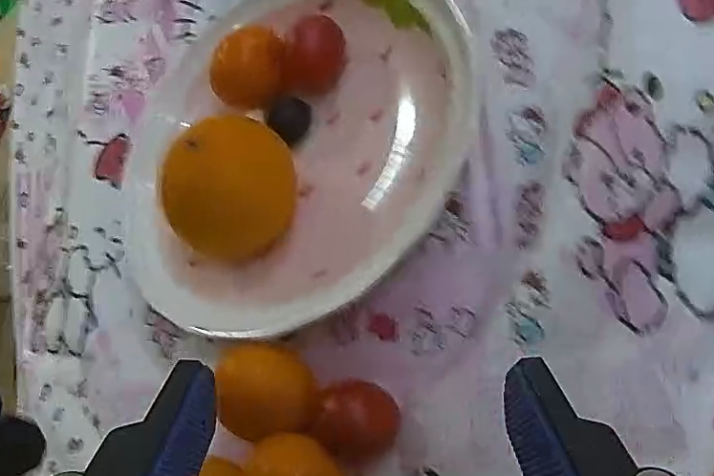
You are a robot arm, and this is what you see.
Considering the location of the white plate near (380, 157), what displacement along the camera's left/right, up/down and forward/back would the red tomato near (359, 415) need to reach it? I need it in cm. Positive means right and up and forward.
Answer: [0.9, 9.6, 5.6]
Is the red tomato near (359, 415) narrow enough relative to a 6 centimetres gripper opening?
Answer: yes
